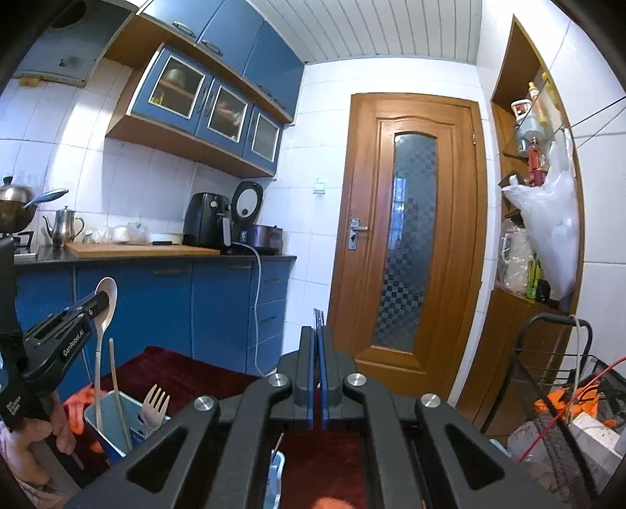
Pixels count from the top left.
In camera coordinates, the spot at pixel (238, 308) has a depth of 112.3 centimeters.
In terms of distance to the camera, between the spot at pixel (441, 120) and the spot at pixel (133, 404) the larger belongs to the spot at pixel (441, 120).
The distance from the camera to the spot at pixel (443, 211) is 116.1 centimeters.
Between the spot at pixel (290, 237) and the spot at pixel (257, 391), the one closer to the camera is the spot at pixel (257, 391).
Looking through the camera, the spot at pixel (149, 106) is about 62.3 centimeters away.
